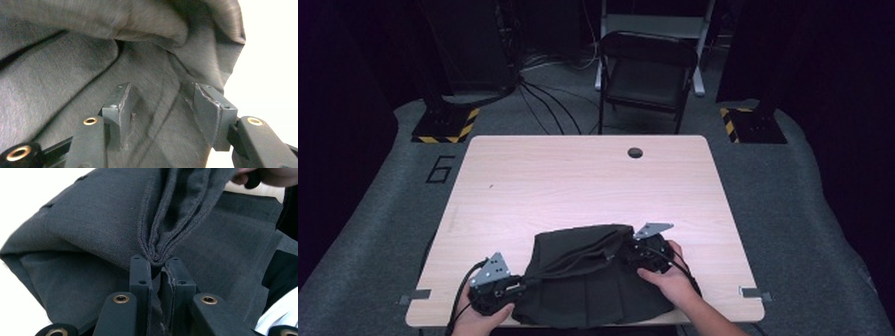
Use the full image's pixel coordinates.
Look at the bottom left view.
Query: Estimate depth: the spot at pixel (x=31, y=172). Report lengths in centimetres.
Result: 29.4
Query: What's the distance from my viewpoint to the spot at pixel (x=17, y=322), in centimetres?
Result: 16.5
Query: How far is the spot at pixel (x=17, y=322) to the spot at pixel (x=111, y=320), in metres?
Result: 0.157
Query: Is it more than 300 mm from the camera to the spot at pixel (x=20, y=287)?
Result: No
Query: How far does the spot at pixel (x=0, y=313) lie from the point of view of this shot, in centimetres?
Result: 16.6
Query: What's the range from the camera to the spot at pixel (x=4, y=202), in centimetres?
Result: 24.6
